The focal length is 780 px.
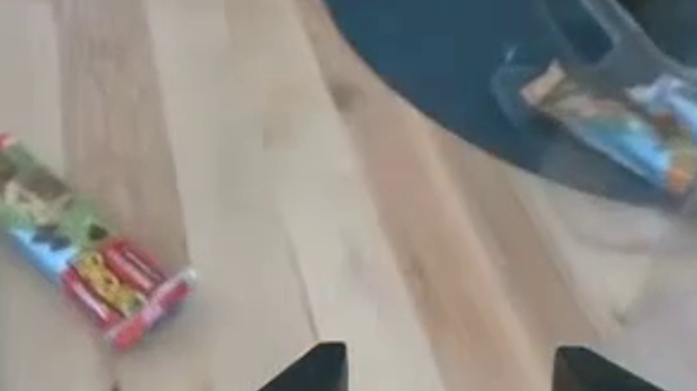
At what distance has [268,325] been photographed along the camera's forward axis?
303mm

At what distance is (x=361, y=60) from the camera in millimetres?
450

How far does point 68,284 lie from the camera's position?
0.930ft

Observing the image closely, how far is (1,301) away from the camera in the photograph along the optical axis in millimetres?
288

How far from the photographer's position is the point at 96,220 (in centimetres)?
30.3

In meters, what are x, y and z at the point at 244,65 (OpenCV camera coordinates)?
(-0.055, -0.069, 0.424)

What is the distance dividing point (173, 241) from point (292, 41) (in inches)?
6.66

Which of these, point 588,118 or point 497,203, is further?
point 588,118

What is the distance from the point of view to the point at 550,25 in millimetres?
386

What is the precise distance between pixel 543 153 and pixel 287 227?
15.3cm

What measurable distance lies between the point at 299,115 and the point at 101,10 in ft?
0.427

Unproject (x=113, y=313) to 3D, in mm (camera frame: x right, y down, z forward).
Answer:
(-83, 42, 277)

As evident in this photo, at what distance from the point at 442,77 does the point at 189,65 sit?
14.2 centimetres

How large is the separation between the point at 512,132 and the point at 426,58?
0.074 m

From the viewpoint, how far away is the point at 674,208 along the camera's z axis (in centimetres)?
40.6

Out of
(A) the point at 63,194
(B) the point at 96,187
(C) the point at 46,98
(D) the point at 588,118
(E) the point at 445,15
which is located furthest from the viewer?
(E) the point at 445,15

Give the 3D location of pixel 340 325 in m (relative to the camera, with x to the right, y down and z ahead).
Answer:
(-0.003, 0.052, 0.310)

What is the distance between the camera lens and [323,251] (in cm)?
33.7

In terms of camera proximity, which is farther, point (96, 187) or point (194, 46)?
point (194, 46)

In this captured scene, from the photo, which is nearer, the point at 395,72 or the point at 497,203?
the point at 497,203

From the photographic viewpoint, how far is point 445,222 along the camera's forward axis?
36.5 cm

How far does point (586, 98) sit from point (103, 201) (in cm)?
26.0

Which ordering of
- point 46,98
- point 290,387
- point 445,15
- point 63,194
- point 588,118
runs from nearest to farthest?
point 290,387 → point 63,194 → point 46,98 → point 588,118 → point 445,15
